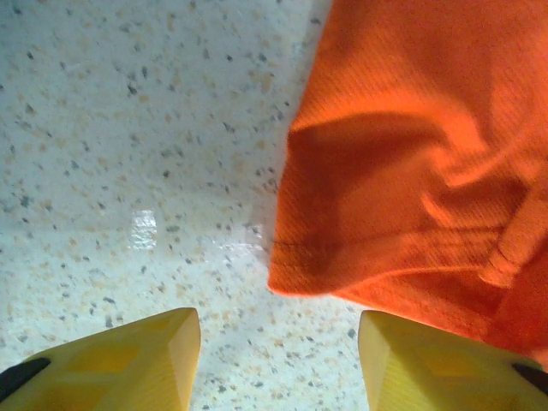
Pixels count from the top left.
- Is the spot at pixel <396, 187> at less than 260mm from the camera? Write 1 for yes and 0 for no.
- 1
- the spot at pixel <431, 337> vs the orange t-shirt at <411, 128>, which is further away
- The orange t-shirt at <411, 128>.
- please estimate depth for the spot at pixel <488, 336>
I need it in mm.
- 130mm.
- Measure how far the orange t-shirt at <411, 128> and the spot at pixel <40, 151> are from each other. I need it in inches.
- 4.7in.
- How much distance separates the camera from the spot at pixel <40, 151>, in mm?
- 103mm.
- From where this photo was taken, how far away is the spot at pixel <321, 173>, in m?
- 0.111m.
